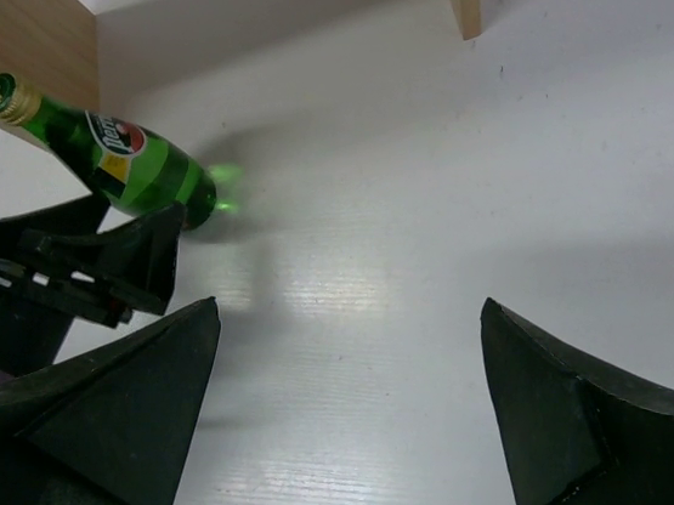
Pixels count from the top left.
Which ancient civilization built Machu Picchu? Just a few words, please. The Inca
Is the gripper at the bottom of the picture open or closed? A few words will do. It's open
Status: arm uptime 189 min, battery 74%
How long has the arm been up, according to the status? 189 min
How far forward must the end effector still travel before its fingertips draw even with the bottle at x=137, y=166, in m? Answer in a sentence. Looking down the gripper's axis, the fingertips are behind the bottle at x=137, y=166 by 0.186 meters.
Which way is the bottle at x=137, y=166 from the fingertips, left or right, and how far, in m? Answer in a sentence. Compared with the fingertips, the bottle at x=137, y=166 sits off to the side by 0.160 meters to the left.
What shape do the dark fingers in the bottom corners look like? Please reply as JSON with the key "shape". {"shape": "tapered, roughly triangular"}
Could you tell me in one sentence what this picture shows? A green glass bottle lies on a pale surface next to a black gripper-like device on the left, with two dark gripper fingers reaching in from the bottom corners.
